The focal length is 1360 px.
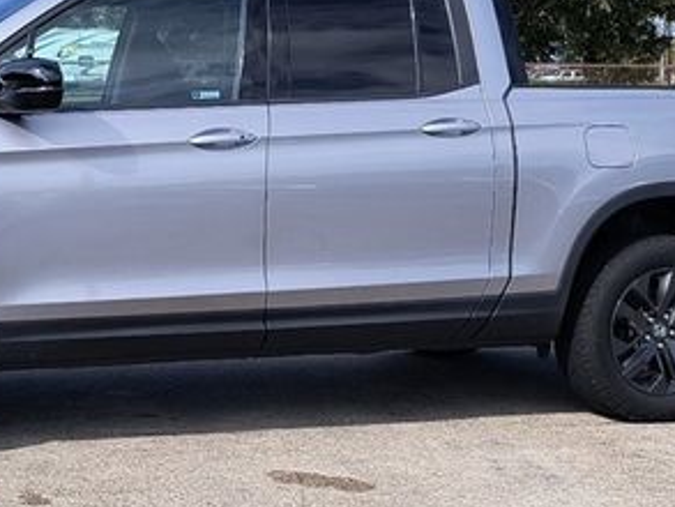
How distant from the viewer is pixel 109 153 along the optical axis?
5.20 metres

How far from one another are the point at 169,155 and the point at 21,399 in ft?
5.75

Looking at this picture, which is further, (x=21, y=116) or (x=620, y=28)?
(x=620, y=28)

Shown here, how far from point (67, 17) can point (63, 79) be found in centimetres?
32

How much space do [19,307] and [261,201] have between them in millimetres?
1039

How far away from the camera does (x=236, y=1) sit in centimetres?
556

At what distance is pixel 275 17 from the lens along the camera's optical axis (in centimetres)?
559

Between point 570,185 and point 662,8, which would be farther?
point 662,8

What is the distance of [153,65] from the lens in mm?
5396

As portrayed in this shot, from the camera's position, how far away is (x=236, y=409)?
20.7 feet

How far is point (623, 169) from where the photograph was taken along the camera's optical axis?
5.96m

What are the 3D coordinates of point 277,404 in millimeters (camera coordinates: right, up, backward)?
(-283, -711, -6405)

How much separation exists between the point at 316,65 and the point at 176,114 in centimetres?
66

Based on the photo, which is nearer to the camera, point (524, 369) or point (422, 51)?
point (422, 51)

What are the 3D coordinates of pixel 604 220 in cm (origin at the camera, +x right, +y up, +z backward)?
(113, 14, -596)

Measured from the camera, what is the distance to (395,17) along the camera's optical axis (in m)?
5.82

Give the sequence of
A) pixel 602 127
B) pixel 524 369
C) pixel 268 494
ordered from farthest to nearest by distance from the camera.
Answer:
pixel 524 369 > pixel 602 127 > pixel 268 494

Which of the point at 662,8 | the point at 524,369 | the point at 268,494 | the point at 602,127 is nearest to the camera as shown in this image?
the point at 268,494

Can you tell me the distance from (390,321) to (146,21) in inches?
62.6

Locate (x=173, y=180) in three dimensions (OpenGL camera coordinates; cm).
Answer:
(-64, 28, -527)

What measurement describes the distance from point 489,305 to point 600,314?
0.54m

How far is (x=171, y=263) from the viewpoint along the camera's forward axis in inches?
210

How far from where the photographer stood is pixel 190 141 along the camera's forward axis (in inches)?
209
